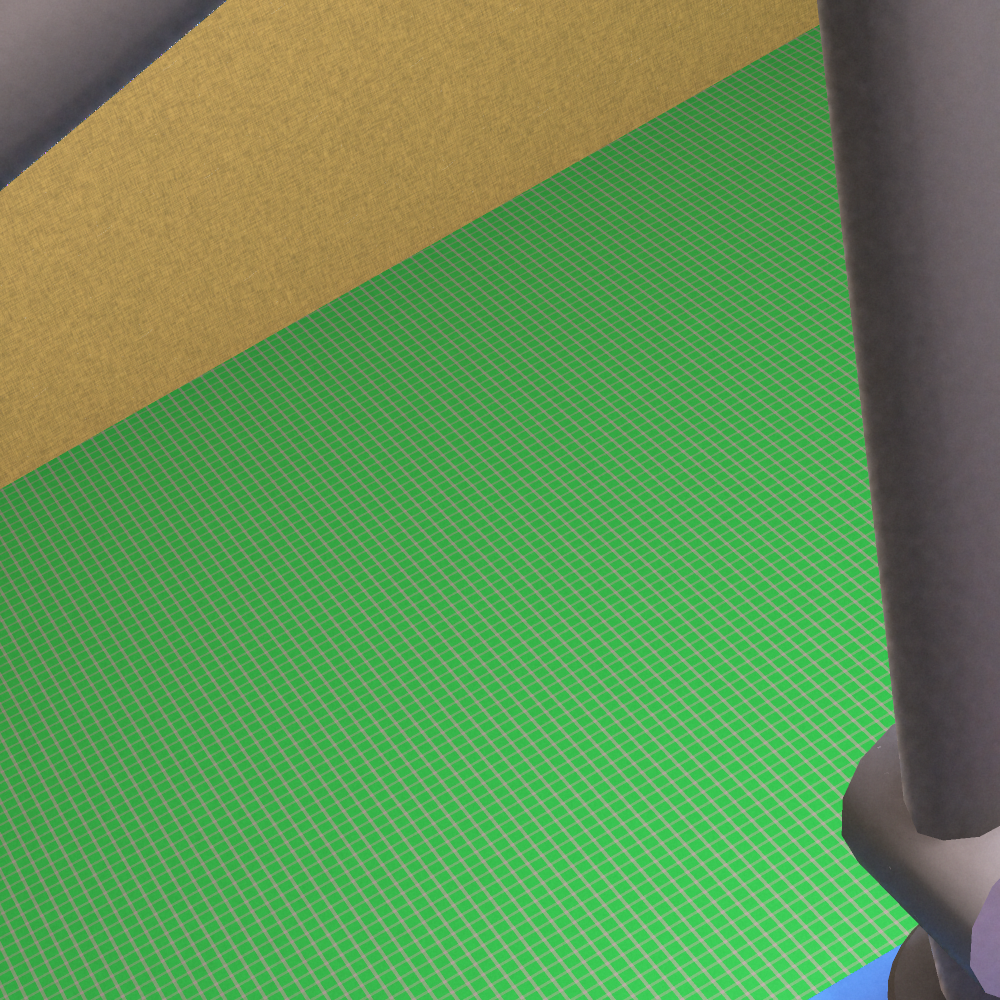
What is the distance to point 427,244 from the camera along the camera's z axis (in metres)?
3.72

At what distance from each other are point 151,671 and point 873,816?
200.3cm

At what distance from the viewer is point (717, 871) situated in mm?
2593

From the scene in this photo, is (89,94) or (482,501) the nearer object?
(89,94)

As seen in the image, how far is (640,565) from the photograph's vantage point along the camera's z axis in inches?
118.67

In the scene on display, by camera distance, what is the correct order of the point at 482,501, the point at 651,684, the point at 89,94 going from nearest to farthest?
1. the point at 89,94
2. the point at 651,684
3. the point at 482,501

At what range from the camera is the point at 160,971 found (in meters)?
2.69

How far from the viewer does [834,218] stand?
3.50 meters

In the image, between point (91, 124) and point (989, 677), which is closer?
point (989, 677)

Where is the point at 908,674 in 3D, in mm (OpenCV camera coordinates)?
(176, 75, 1107)

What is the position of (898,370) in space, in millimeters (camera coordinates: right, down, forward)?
(157, -51, 1009)

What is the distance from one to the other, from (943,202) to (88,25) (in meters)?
0.33

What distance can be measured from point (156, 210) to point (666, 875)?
4.325 ft

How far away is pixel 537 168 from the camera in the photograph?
3.77 meters

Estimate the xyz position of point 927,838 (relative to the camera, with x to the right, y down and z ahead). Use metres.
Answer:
(0.193, 0.153, 1.158)

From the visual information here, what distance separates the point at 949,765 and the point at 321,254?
259.6 cm

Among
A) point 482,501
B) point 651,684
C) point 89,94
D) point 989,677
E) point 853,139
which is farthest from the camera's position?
point 482,501

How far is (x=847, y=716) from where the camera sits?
272.1 centimetres

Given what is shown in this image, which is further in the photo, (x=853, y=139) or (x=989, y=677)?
(x=989, y=677)

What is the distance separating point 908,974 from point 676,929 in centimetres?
130.1

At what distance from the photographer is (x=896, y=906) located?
8.181ft

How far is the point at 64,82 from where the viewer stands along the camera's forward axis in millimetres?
839

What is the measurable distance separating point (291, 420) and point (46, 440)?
34.8cm
